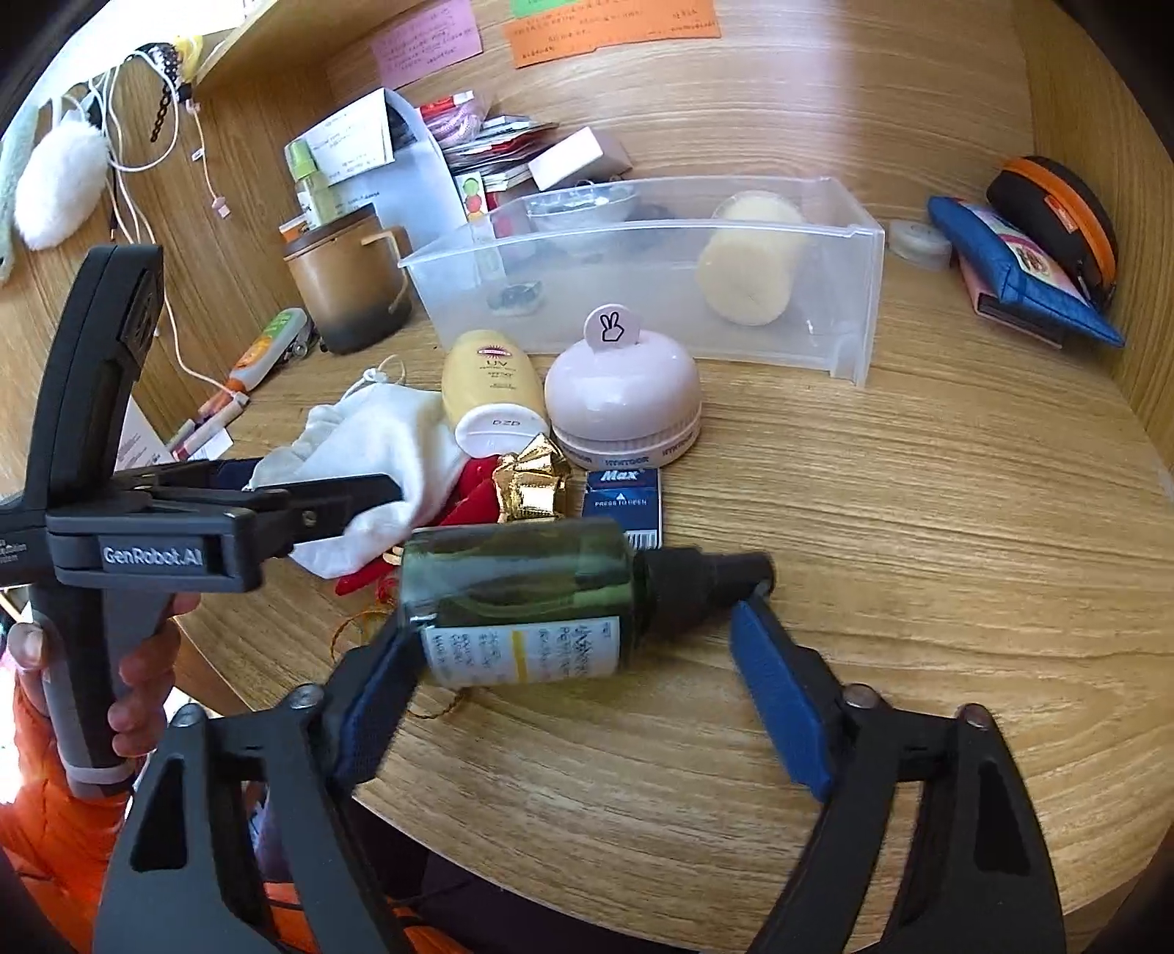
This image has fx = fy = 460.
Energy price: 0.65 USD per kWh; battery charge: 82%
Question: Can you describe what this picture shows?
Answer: A gripper holds a green bottle on its side over a wooden desk with a clear plastic bin, a brown mug, a pink round container and other small items, while a hand at the left holds a second gripper.

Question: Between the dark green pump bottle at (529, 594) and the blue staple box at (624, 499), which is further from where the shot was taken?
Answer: the blue staple box

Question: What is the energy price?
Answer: 0.65 USD per kWh

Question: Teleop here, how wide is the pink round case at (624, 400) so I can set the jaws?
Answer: 6.2 cm

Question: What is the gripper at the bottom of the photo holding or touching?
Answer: A green bottle with a black top

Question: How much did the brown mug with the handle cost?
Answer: Can't tell from the photo

